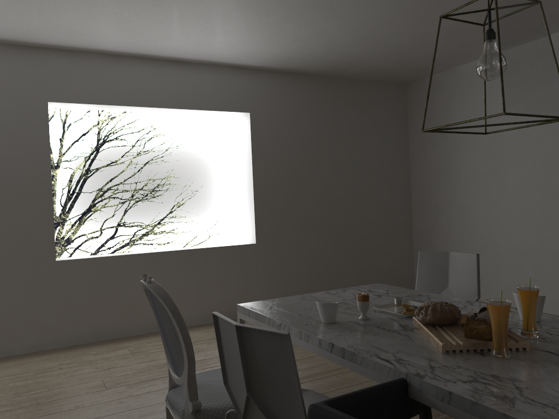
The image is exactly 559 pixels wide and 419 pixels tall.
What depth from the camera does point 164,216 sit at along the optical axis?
15.3 ft

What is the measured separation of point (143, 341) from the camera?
3.91m

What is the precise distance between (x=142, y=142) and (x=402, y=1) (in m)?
2.61

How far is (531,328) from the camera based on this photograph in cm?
157

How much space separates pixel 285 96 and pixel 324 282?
1941mm

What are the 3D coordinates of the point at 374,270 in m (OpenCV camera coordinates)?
(1.04, 0.67, 5.34)

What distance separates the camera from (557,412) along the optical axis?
1035 mm

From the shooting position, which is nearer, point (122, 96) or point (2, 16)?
point (2, 16)

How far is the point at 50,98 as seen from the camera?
383 centimetres

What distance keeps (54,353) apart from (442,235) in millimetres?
3880

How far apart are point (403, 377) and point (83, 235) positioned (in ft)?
12.0

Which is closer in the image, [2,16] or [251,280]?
[2,16]

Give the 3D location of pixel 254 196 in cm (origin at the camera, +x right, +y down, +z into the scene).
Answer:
(-24, -12, 466)

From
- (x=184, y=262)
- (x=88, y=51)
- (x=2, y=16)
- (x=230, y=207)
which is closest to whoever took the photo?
(x=2, y=16)

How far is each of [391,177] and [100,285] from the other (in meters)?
3.27

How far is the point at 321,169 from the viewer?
5030 mm

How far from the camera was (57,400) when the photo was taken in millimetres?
2741

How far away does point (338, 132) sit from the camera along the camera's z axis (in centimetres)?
514

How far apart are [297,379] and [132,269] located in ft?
10.5

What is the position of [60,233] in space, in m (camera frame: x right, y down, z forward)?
(-1.91, 0.21, 4.23)

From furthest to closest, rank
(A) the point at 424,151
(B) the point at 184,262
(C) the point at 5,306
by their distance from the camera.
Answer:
(A) the point at 424,151, (B) the point at 184,262, (C) the point at 5,306

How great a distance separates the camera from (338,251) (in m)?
5.11

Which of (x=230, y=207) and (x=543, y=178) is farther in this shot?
(x=230, y=207)
